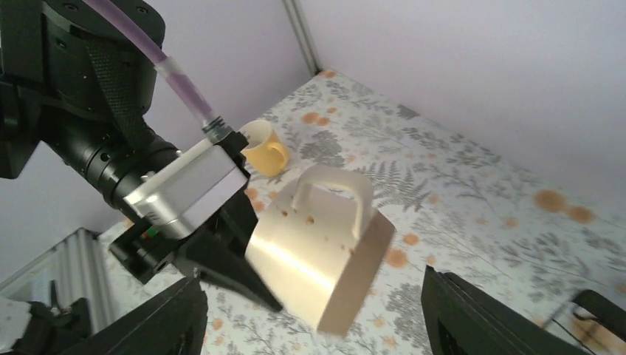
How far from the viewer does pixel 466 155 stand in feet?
1.843

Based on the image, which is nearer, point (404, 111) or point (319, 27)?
point (404, 111)

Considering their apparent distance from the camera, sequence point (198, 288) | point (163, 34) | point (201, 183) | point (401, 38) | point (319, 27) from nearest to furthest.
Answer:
1. point (198, 288)
2. point (201, 183)
3. point (163, 34)
4. point (401, 38)
5. point (319, 27)

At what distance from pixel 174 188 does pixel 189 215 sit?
1.5 centimetres

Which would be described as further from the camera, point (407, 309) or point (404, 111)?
point (404, 111)

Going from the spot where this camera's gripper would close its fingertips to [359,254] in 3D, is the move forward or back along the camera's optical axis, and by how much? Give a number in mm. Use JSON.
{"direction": "forward", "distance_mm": 93}

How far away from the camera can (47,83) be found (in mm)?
179

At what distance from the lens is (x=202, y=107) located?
0.154m

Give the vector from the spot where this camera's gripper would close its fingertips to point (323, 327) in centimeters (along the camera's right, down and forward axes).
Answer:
(0.4, 5.8, 10.2)

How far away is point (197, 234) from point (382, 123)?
0.548 meters

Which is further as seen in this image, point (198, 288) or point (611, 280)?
point (611, 280)

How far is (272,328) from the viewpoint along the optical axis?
48.6 cm

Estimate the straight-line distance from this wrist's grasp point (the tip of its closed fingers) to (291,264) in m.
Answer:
0.106

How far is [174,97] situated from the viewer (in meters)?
0.732

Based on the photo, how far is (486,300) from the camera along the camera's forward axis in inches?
2.86

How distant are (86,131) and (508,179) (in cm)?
55.7

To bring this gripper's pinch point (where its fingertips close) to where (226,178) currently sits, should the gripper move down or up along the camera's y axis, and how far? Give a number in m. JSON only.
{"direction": "up", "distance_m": 0.035}

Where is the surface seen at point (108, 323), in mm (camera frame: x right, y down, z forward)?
(-387, 268, 589)

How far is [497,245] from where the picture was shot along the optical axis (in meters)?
0.457

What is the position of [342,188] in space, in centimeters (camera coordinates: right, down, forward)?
(1.6, 0.4, 17.7)

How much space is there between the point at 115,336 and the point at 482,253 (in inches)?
19.41

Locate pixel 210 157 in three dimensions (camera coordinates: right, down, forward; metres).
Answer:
(-0.049, -0.011, 0.149)

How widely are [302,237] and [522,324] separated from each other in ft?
0.478

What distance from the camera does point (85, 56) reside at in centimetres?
16.2

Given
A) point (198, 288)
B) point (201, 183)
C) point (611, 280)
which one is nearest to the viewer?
point (198, 288)

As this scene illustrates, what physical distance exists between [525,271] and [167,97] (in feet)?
2.488

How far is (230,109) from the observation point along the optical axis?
83.1cm
